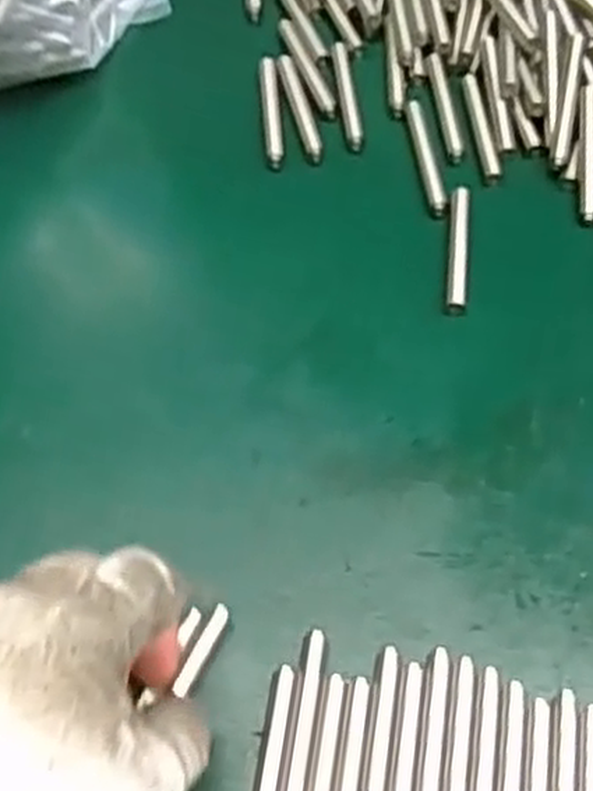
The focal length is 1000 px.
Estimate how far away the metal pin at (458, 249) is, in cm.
38.7
